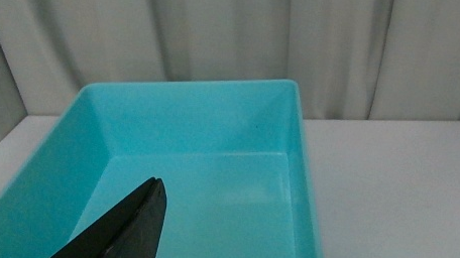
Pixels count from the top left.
The approach depth from the fingertips to the turquoise plastic box located at [300, 151] is about 22 cm.
